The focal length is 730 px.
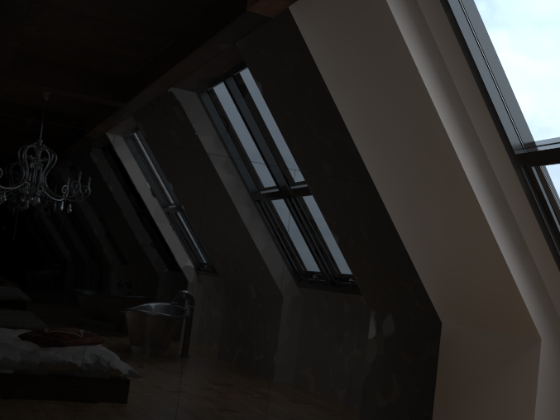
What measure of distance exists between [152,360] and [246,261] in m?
0.94

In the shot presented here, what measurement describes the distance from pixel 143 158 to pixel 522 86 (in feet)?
8.01

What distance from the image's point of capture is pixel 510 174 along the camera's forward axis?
462 centimetres

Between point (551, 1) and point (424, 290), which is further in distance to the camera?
point (424, 290)

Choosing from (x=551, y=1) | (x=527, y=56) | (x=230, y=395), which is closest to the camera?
(x=551, y=1)

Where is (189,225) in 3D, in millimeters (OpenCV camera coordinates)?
(-616, 105, 5027)

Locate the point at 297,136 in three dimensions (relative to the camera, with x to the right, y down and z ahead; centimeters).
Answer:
(13, -54, 539)

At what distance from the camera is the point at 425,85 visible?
14.9ft

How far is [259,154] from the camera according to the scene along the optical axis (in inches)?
207

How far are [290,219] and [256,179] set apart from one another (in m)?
0.39

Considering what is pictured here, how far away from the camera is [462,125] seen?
4.65 m

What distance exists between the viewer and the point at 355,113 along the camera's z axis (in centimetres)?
537

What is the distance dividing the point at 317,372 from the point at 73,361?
1754 millimetres

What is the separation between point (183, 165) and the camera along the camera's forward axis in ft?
16.5

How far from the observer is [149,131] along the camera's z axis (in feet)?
16.2

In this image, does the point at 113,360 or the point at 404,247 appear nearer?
the point at 113,360

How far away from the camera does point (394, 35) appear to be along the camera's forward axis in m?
4.55

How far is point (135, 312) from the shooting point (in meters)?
4.85

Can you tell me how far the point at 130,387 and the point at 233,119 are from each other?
1.95 meters

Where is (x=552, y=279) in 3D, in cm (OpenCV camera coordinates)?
(180, 46, 480)

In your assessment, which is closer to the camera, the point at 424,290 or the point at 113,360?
the point at 113,360

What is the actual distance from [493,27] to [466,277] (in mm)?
1838

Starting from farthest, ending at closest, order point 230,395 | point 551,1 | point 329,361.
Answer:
1. point 329,361
2. point 230,395
3. point 551,1
